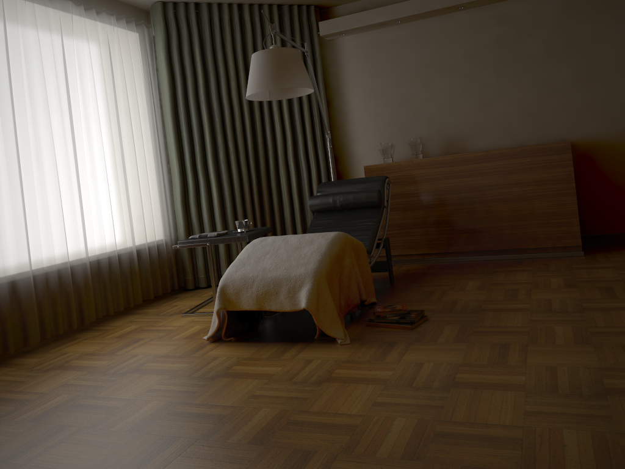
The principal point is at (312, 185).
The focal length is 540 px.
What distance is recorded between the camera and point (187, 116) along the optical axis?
4640 mm

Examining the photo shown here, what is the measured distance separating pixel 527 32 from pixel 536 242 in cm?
179

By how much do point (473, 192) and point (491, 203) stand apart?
0.53 feet

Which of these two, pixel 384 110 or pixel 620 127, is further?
pixel 384 110

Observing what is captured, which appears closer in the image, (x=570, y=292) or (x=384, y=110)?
(x=570, y=292)

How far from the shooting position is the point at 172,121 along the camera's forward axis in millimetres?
4579

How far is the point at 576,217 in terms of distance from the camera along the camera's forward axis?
13.6 ft

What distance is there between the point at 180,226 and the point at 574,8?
377cm

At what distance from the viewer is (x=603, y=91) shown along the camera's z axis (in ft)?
14.5

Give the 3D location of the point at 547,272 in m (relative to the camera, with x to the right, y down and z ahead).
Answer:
(1.64, 0.60, 3.77)

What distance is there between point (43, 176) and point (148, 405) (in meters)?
1.89

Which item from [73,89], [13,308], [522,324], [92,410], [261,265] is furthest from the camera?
[73,89]

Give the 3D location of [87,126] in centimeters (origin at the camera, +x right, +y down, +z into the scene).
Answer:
(-160, -42, 385)

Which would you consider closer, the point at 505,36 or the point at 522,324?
the point at 522,324

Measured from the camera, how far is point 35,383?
267 centimetres

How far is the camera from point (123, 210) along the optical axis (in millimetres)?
4099

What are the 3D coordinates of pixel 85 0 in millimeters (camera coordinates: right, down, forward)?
(-1718, -1398, 4074)

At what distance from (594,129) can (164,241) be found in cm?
368

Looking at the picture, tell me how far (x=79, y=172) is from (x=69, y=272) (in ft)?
2.30

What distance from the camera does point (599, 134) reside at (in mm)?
4449

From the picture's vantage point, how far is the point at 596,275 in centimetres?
350

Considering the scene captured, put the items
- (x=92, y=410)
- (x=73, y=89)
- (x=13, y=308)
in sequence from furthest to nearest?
(x=73, y=89) → (x=13, y=308) → (x=92, y=410)

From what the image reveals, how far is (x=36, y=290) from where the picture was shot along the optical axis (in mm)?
3373
